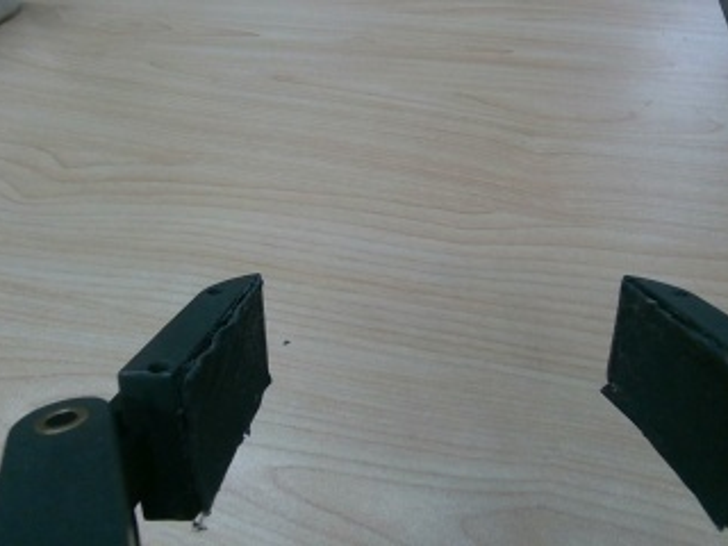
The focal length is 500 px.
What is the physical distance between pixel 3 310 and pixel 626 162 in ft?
0.916

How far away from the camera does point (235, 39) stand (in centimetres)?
34.9

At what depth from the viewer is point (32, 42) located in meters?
0.373

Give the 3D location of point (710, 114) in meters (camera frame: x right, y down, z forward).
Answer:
(0.184, -0.084, 0.248)

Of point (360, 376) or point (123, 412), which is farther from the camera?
point (360, 376)

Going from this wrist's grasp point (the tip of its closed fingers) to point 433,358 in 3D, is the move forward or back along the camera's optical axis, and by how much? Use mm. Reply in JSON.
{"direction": "forward", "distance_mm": 60}

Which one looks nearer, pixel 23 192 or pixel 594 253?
pixel 594 253

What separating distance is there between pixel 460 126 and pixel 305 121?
0.278ft

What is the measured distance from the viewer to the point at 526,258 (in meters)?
0.197

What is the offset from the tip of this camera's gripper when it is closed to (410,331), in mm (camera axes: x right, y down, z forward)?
(1, 15, 69)

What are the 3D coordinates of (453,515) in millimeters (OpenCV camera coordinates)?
(26, 69, 139)

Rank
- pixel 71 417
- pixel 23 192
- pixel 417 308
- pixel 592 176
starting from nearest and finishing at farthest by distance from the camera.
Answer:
pixel 71 417
pixel 417 308
pixel 592 176
pixel 23 192

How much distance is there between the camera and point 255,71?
1.038ft

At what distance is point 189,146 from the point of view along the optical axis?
26.8 centimetres

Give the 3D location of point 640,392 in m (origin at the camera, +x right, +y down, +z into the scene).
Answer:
(0.050, 0.022, 0.086)

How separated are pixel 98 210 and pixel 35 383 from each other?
9.1cm

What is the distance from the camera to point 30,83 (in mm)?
331

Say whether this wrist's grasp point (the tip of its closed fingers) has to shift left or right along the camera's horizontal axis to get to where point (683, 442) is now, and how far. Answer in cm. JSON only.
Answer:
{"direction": "right", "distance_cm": 3.5}

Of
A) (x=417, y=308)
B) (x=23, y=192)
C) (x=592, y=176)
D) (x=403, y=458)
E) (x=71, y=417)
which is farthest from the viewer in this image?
(x=23, y=192)

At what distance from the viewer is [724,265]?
0.609ft

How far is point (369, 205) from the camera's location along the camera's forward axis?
22.6cm

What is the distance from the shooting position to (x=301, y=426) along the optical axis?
16.1cm

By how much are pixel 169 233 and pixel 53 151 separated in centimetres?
10.7

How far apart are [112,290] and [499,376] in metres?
0.156

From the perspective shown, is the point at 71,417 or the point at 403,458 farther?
the point at 403,458

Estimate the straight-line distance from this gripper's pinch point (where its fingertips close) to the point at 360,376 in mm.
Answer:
68

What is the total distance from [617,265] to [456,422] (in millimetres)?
94
